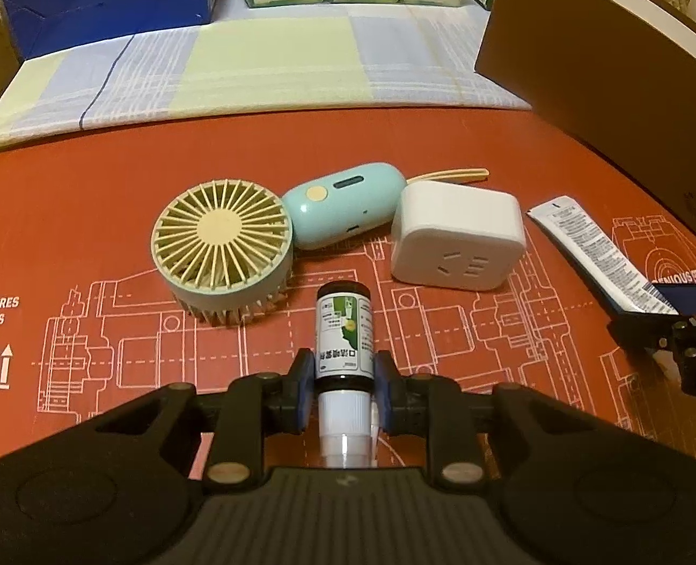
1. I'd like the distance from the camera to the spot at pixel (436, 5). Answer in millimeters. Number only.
369
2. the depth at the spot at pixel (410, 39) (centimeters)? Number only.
31.4
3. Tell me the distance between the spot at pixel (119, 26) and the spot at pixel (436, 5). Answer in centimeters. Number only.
34.5
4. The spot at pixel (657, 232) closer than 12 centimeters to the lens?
no
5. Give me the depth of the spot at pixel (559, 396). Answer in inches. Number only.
6.7
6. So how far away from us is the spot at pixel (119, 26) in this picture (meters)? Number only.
0.284
